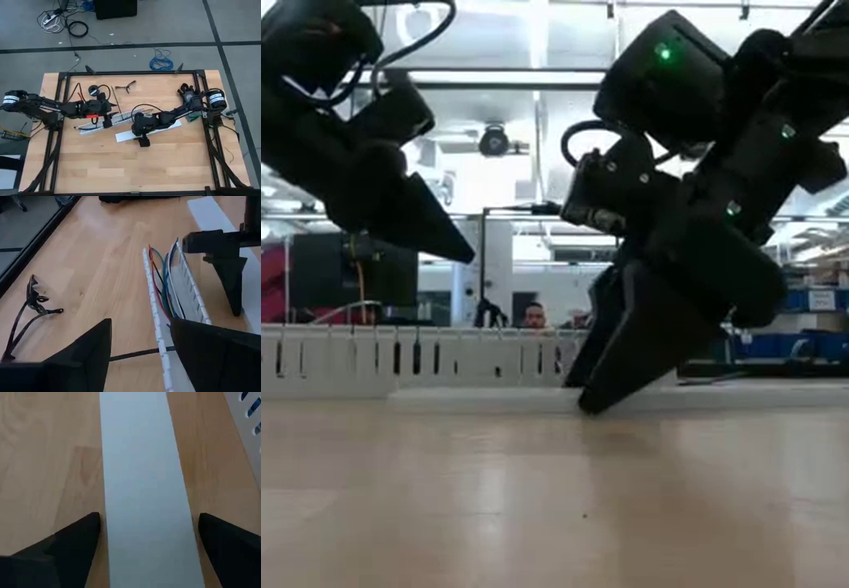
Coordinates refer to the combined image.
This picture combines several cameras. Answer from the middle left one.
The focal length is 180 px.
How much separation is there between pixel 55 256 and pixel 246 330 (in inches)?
14.11

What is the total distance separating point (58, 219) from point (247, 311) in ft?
1.533

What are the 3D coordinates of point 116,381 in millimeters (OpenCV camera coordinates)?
(-15, 95, 191)

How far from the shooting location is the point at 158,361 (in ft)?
0.642

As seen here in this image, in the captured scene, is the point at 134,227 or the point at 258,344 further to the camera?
the point at 134,227

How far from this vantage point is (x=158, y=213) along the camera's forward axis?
1.301 feet

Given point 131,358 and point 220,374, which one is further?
point 131,358

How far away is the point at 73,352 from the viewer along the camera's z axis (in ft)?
0.206

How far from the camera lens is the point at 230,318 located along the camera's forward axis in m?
0.214

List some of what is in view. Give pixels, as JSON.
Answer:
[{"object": "cables", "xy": [165, 286]}, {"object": "white slotted strip", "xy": [156, 318]}]

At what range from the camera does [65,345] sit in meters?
0.231

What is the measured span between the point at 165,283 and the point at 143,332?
0.083 m

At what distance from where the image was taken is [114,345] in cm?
21.8

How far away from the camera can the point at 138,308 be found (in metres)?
0.247

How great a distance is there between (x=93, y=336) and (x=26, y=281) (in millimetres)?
322

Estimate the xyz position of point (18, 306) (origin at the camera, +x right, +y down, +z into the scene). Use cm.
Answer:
(-19.2, 2.2, 29.7)

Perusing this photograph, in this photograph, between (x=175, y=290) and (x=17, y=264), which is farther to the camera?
(x=17, y=264)

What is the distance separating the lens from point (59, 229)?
443mm
